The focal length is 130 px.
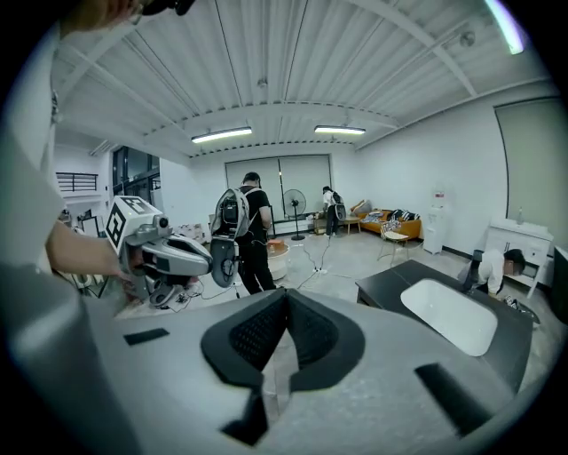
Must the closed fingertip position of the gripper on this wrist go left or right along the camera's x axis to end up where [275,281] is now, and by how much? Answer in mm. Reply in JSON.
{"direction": "left", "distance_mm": 152}

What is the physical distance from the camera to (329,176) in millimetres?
4381

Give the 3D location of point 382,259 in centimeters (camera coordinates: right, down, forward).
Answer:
(176.1, 66.2, 209.3)

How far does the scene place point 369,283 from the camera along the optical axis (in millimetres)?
577

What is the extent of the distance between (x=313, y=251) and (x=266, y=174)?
111.48 inches

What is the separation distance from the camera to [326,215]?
4155 mm

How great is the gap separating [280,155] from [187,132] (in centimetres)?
268.2

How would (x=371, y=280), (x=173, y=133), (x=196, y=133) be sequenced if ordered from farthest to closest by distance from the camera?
(x=196, y=133), (x=173, y=133), (x=371, y=280)

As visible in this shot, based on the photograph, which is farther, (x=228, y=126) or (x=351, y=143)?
(x=351, y=143)

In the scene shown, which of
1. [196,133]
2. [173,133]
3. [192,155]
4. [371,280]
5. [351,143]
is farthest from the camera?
[351,143]

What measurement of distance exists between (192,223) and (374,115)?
585.8 cm

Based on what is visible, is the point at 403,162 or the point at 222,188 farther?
the point at 222,188

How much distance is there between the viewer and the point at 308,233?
14.311 feet

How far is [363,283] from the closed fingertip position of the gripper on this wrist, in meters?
0.671

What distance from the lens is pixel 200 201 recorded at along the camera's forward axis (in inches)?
155.18

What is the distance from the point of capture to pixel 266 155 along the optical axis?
395.0cm

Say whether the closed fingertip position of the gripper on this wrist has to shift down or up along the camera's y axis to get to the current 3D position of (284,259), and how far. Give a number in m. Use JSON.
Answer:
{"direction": "down", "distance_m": 0.482}

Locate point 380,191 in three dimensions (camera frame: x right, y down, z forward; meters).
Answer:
(2.785, -0.921, 3.451)

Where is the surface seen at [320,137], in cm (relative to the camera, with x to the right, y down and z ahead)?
(104.1, -255.7, 357.2)

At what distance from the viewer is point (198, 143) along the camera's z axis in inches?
113.27

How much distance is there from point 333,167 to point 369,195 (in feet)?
4.966

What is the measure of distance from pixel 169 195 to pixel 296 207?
4.345 metres

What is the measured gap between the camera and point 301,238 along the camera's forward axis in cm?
386.8

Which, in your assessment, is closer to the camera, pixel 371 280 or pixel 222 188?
pixel 371 280

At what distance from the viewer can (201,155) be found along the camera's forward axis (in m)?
3.661

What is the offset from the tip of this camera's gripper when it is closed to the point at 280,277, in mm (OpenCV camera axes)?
(-85, 781, 1844)

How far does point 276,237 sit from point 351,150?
12.976 feet
